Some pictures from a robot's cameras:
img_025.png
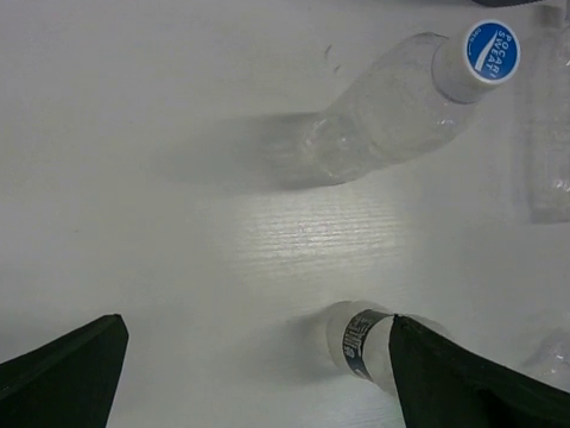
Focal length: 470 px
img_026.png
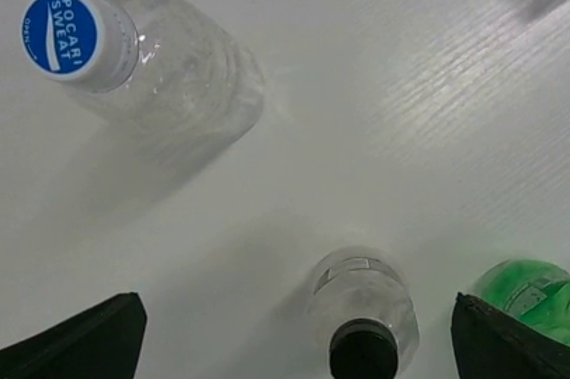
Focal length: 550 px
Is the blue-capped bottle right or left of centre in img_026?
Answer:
Left.
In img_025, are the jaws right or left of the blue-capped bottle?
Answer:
Left.
